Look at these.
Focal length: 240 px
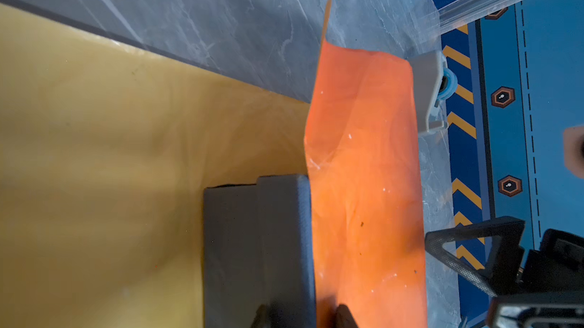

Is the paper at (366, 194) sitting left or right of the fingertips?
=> right
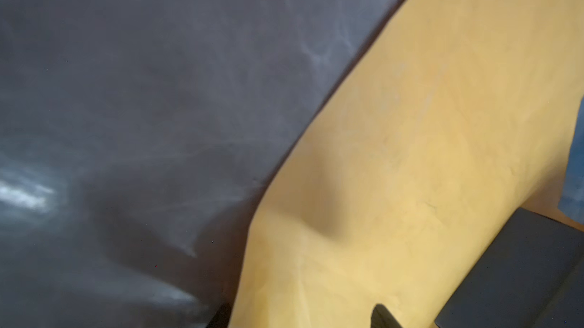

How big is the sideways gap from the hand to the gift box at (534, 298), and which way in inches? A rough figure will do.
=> 7 in right
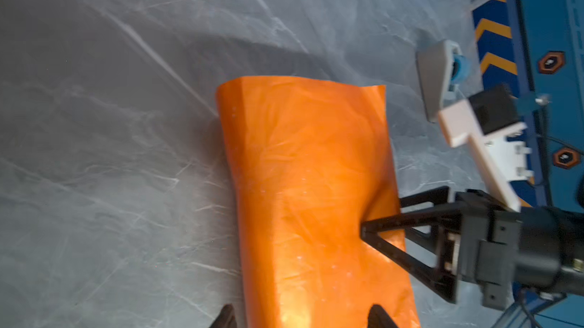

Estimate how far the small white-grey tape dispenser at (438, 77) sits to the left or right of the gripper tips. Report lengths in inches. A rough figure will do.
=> 9 in right
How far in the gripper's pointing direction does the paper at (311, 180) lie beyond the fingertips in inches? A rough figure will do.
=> roughly 4 in
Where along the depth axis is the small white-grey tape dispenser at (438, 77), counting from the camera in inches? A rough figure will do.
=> roughly 16 in
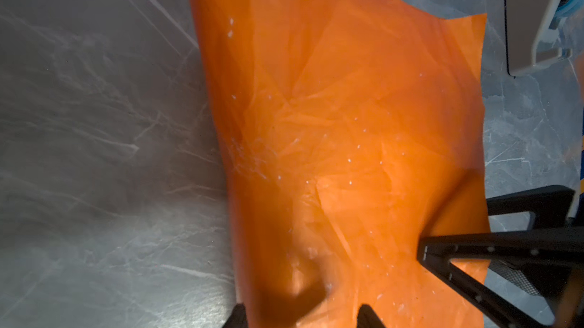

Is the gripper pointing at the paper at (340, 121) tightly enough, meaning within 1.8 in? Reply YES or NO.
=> NO
